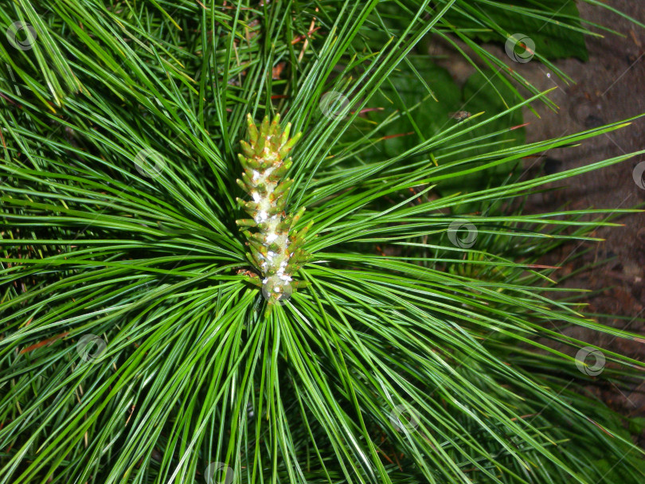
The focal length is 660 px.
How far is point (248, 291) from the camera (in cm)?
33.6
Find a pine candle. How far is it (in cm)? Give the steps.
Location: (271, 209)
Opposite edges: (263, 120), (279, 300)
Size in pixels = √((279 - 263)² + (300 - 120)²) = 181 px
Physical size ≈ 8.0 cm
Distance from the camera = focal length × physical size / size in pixels = 660 × 8.0 / 181 = 29.2 cm
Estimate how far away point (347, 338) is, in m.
0.308
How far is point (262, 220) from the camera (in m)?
0.294
